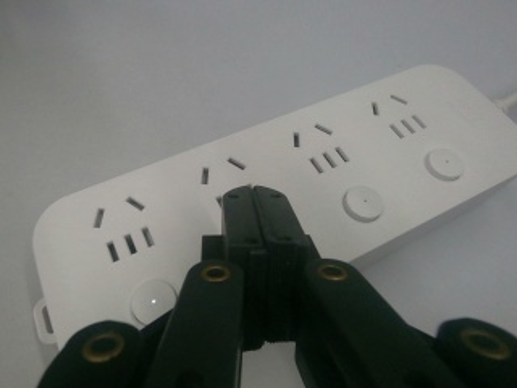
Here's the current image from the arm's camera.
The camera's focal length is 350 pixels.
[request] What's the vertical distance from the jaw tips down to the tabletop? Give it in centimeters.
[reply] 4.7 centimeters
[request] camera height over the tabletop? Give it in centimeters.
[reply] 14.8 centimeters
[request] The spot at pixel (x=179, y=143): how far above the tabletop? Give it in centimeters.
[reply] 0.0 centimeters
